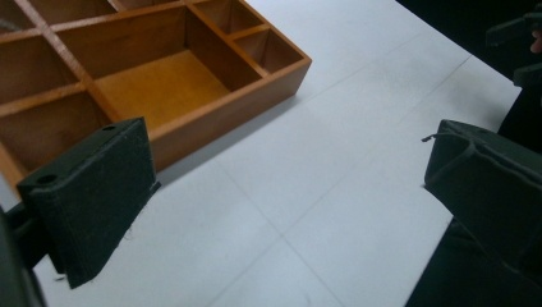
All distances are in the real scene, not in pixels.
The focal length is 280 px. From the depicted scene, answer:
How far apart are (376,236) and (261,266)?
0.11 metres

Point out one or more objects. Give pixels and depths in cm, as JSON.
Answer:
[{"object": "box", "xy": [160, 82], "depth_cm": 27.8}]

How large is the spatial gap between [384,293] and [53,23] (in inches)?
15.22

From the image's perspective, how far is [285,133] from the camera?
0.953ft

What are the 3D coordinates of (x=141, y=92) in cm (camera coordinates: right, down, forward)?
(-12.4, -5.8, 26.4)

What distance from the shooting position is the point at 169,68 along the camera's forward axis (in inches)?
11.48

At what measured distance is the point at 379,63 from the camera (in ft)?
1.39

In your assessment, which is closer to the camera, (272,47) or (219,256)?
(219,256)

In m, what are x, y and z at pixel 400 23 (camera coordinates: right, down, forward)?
(0.247, -0.248, 0.525)

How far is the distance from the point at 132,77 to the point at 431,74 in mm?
440

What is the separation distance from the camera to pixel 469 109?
429 millimetres

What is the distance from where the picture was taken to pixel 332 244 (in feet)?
0.78

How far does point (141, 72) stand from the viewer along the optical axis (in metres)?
0.28

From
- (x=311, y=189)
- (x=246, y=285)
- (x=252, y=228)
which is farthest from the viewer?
(x=311, y=189)

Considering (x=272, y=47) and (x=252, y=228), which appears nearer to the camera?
(x=252, y=228)

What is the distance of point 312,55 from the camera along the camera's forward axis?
383 millimetres

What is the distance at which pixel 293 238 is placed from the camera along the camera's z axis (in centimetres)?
22.9

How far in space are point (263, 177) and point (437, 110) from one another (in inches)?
11.80
